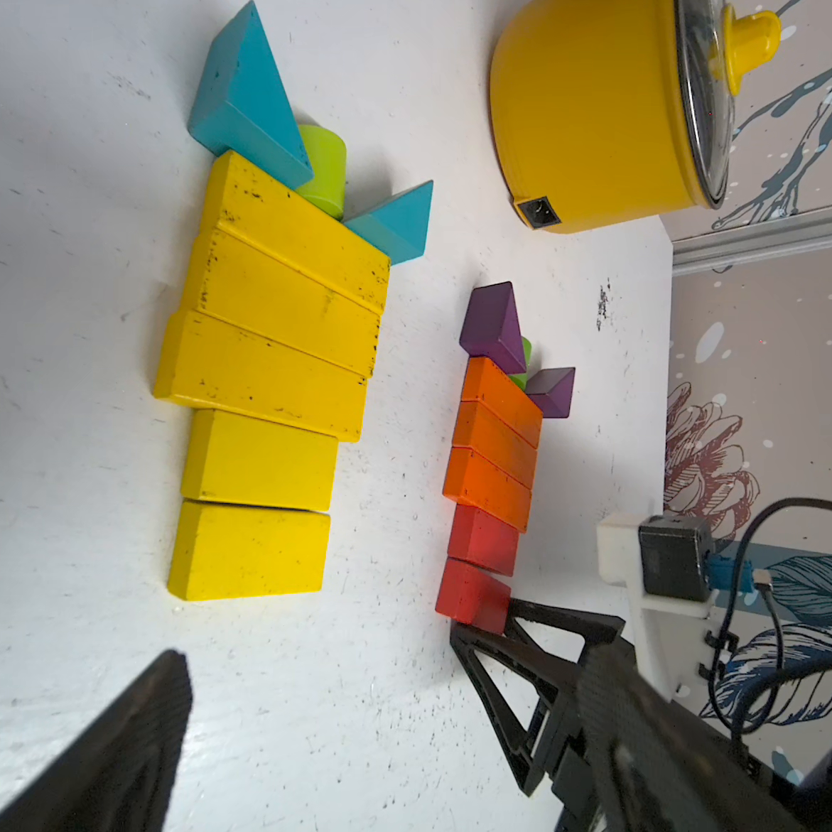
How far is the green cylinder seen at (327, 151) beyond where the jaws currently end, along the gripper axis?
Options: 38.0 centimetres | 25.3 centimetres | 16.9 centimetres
16.9 centimetres
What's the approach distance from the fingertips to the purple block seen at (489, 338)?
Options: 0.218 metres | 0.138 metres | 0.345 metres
0.218 metres
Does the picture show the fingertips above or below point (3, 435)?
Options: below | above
below
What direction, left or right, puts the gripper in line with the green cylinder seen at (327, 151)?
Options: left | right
left
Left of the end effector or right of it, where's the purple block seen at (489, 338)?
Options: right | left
right
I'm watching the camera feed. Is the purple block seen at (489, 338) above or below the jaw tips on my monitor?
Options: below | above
above
